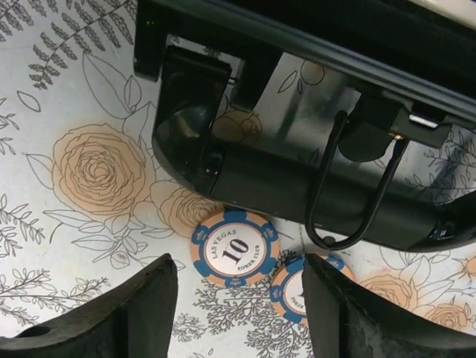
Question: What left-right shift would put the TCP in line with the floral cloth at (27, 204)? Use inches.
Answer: My estimate is 3.4 inches to the left.

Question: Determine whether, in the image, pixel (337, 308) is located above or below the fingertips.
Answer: Pixel (337, 308) appears below the fingertips in the image.

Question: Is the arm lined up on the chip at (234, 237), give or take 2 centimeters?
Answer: Yes

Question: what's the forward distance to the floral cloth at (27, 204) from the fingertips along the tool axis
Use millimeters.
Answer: Something like 21 millimeters.

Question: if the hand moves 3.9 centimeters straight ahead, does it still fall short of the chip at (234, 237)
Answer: No

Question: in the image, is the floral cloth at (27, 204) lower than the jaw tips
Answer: No.

